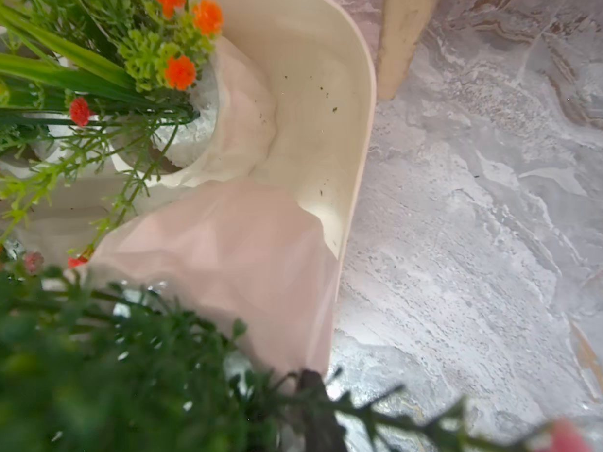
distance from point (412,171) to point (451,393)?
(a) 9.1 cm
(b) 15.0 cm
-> b
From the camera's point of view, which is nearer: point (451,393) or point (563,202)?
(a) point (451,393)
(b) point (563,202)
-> b
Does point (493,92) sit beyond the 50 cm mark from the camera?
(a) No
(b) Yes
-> a
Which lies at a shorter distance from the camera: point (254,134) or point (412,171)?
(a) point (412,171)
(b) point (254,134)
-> b
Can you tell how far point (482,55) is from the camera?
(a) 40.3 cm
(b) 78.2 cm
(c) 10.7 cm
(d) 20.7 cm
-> d
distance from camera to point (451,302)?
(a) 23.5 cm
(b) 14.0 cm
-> a
